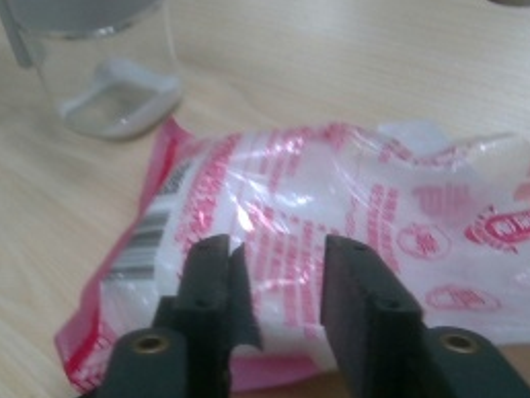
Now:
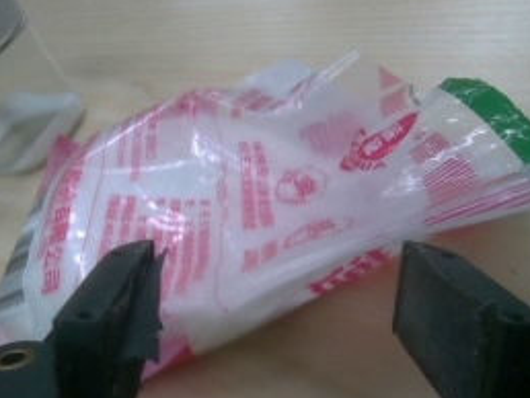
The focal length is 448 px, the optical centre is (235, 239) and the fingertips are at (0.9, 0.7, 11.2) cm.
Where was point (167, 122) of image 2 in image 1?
[311, 145]
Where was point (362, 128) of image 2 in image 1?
[491, 204]
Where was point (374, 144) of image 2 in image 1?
[506, 226]
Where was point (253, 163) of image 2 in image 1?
[382, 206]
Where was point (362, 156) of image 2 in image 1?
[492, 234]
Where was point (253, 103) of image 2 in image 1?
[400, 153]
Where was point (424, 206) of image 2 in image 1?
out of view
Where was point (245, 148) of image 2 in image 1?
[378, 191]
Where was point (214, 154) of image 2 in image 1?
[348, 188]
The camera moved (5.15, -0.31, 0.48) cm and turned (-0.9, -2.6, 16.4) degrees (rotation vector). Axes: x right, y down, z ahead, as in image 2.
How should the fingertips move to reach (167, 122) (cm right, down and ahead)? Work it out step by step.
In image 1: (311, 145)
Lens distortion: small
Corrected for the turn = (311, 145) rotated by (0.9, 2.6, -16.4) degrees = (301, 116)
Shift in x = 301 - 167 = 134 px
Pixels from centre = 301 - 235 = 66 px
Depth = (focal length * move right - pixels from centre * move ahead) / shift = (448 * 5.15 - 66 * 0.48) / 134 = (2307.2 - 31.68) / 134 = 2275.52 / 134 = 17.0 cm
Right of the camera = (x - centre x) * depth / focal length = (167 - 235) * 17.0 / 448 = -2.6 cm
Down from the camera = (y - centre y) * depth / focal length = (122 - 239) * 17.0 / 448 = -4.4 cm
Offset = (right, down, depth) - fingertips = (-2.6, -4.4, 17.0) - (0.9, 0.7, 11.2) = (-3.5, -5.1, 5.8) cm
Is that point where the fingertips would close? no
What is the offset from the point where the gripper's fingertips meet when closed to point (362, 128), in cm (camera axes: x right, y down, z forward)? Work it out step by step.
In image 1: (491, 204)
Lens distortion: small
Corrected for the turn = (491, 204) rotated by (0.9, 2.6, -16.4) degrees = (497, 120)
Shift in x = 497 - 362 = 135 px
Pixels from centre = 497 - 235 = 262 px
Depth = (focal length * move right - pixels from centre * move ahead) / shift = (448 * 5.15 - 262 * 0.48) / 135 = (2307.2 - 125.76) / 135 = 2181.44 / 135 = 16.2 cm
Right of the camera = (x - centre x) * depth / focal length = (362 - 235) * 16.2 / 448 = 4.6 cm
Down from the camera = (y - centre y) * depth / focal length = (128 - 239) * 16.2 / 448 = -4.0 cm
Offset = (right, down, depth) - fingertips = (4.6, -4.0, 16.2) - (0.9, 0.7, 11.2) = (3.7, -4.7, 5.0) cm
Is that point where the fingertips would close? no
